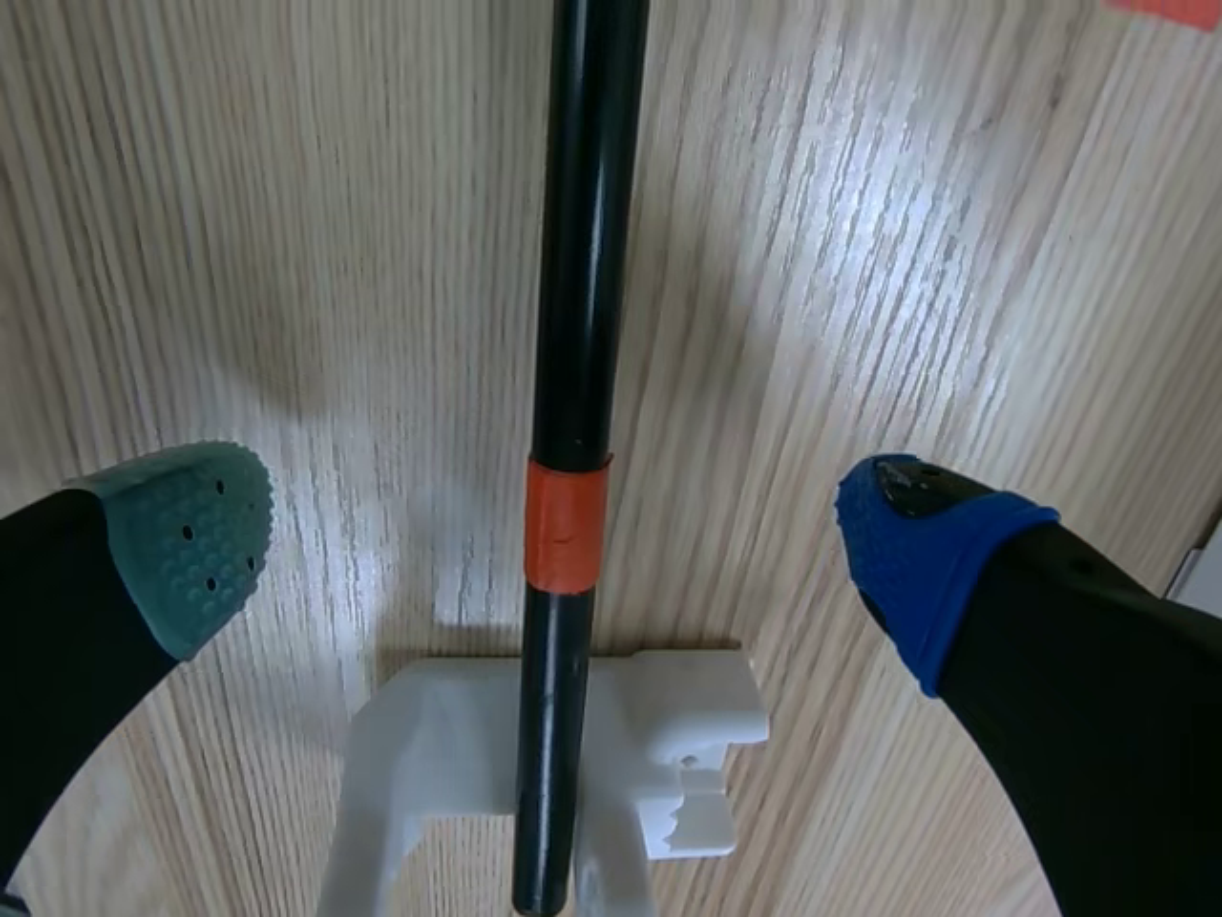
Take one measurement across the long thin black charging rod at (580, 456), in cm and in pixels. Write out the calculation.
True size: about 1.1 cm
Opposite edges: (533, 453), (607, 459)
Size in the image = sqrt((607 - 533)^2 + (459 - 453)^2) = 74 px
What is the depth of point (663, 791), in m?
0.146
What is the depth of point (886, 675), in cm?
17.9
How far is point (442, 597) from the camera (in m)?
0.152
